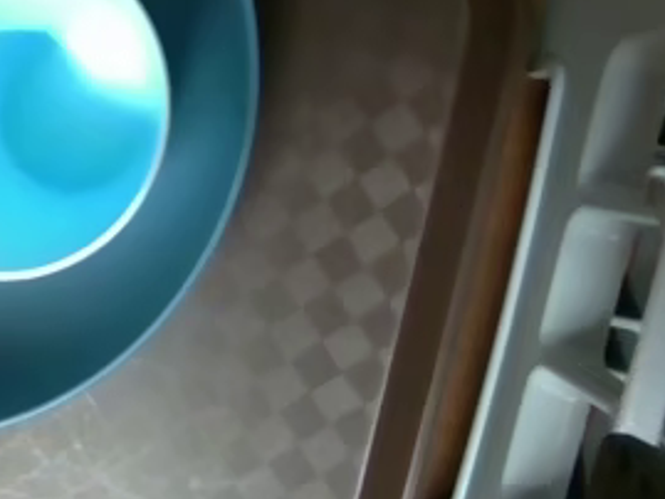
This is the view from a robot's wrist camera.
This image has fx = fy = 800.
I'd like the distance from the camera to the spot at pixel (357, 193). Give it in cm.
25.8 cm

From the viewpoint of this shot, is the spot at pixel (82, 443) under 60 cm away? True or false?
true

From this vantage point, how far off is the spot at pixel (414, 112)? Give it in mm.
257 mm

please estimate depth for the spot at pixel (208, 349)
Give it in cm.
26.0 cm

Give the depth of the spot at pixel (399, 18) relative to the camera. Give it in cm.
25.3 cm

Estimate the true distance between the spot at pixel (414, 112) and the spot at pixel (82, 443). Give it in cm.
15.2 cm

